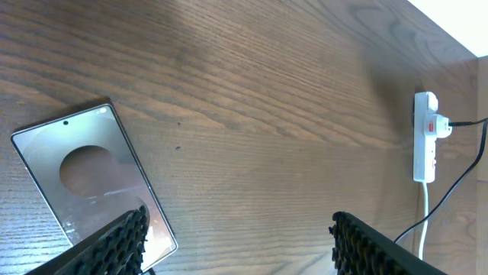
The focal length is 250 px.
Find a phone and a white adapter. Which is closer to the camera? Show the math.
Phone: pixel (75, 150), depth ≈ 21.2 cm
White adapter: pixel (432, 128), depth ≈ 53.7 cm
Depths: 21.2 < 53.7
Answer: phone
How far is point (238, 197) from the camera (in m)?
0.31
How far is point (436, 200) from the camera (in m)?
0.65
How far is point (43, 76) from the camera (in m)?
0.21
